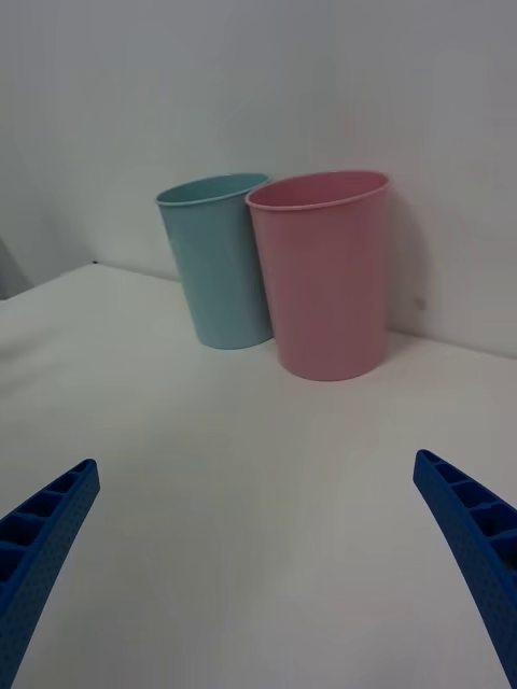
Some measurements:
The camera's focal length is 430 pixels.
Question: How far away from the viewer does point [30, 211] sit, in mm? Number only.
Answer: 1251

Question: Is point [243, 220] at less than 300 mm from the camera? Answer yes or no.
Answer: no

Question: distance from camera to the pink bin at [329, 281], in mm? Number only.
Answer: 456

Question: Which would the camera see as farther away: point [277, 458] or point [268, 72]?
Answer: point [268, 72]

